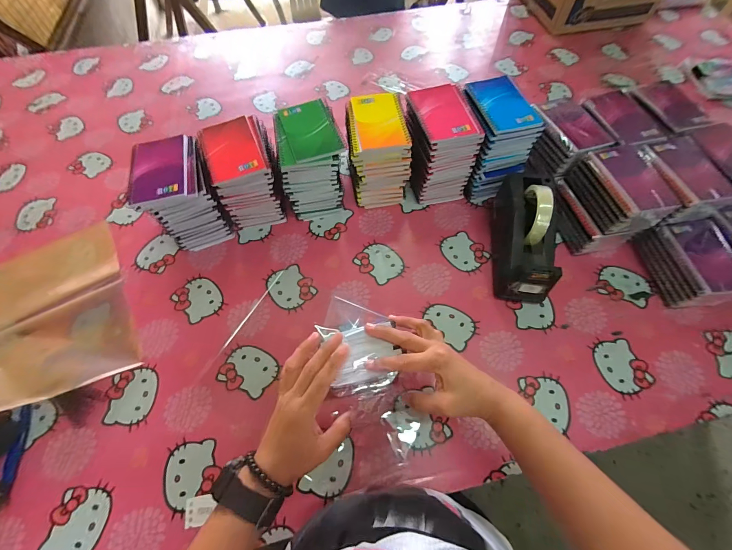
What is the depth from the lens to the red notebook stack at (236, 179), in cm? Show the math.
Edge pixels: (226, 121), (260, 226)
Actual span across the view: about 20.0 cm
Span in pixels = sqrt((260 - 226)^2 + (226 - 121)^2) = 110 px
Focal length: about 310 px
Depth = focal length * actual span / span in pixels = 310 * 20.0 / 110 = 56.4 cm
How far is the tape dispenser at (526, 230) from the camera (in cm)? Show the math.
Edge pixels: (522, 173), (528, 302)
Actual span across the view: about 21.3 cm
Span in pixels = sqrt((528 - 522)^2 + (302 - 173)^2) = 129 px
Depth = focal length * actual span / span in pixels = 310 * 21.3 / 129 = 51.2 cm
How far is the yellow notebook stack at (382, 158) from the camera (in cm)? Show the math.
Edge pixels: (373, 93), (384, 207)
Actual span across the view: about 21.4 cm
Span in pixels = sqrt((384 - 373)^2 + (207 - 93)^2) = 115 px
Depth = focal length * actual span / span in pixels = 310 * 21.4 / 115 = 57.7 cm
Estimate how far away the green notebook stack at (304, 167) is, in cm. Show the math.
Edge pixels: (301, 104), (323, 216)
Actual span across the view: about 21.0 cm
Span in pixels = sqrt((323 - 301)^2 + (216 - 104)^2) = 114 px
Depth = focal length * actual span / span in pixels = 310 * 21.0 / 114 = 57.1 cm
